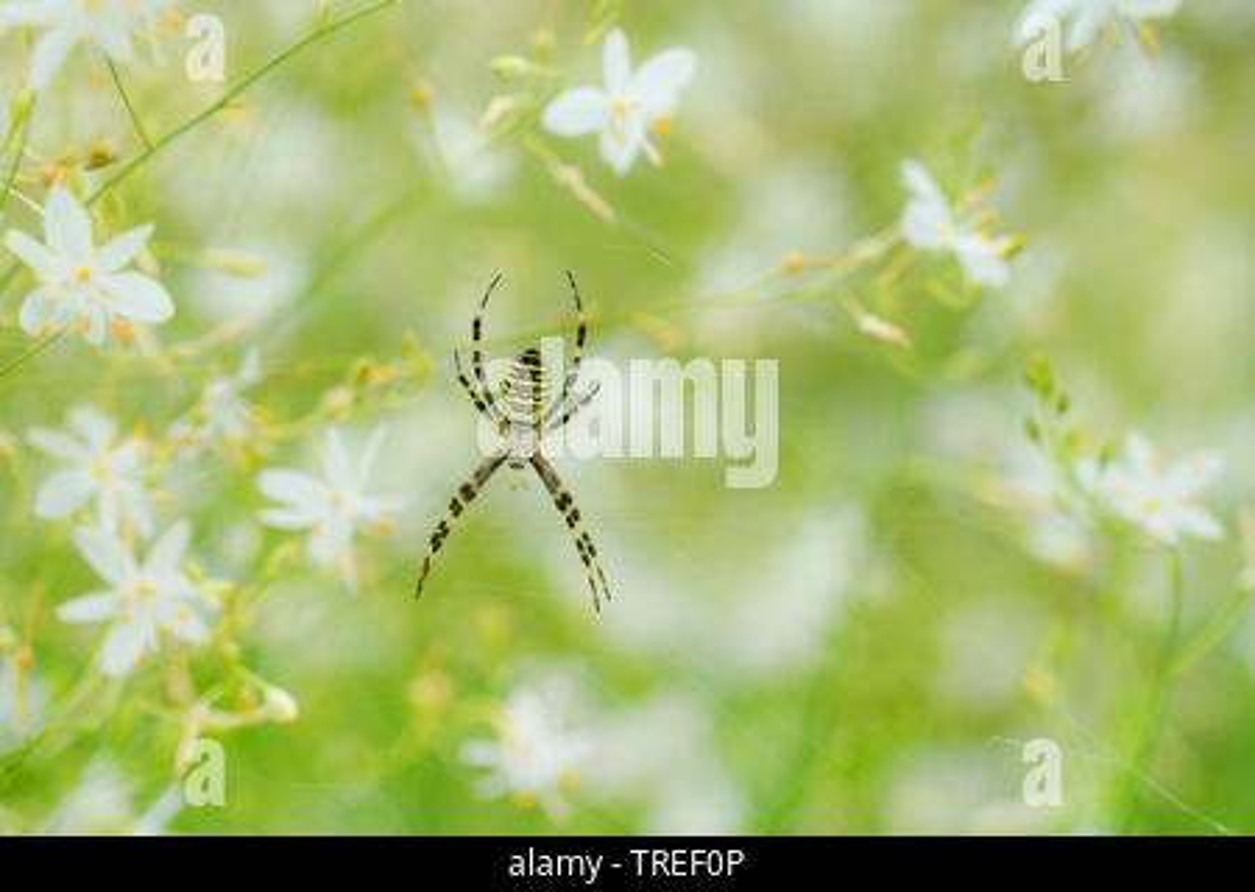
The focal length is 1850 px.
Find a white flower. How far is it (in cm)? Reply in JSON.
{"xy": [330, 503], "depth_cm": 26.8}
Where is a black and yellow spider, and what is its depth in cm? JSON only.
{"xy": [522, 436], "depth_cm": 29.1}
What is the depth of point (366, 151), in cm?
41.0
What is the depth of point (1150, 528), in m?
0.296
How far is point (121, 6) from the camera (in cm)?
24.0
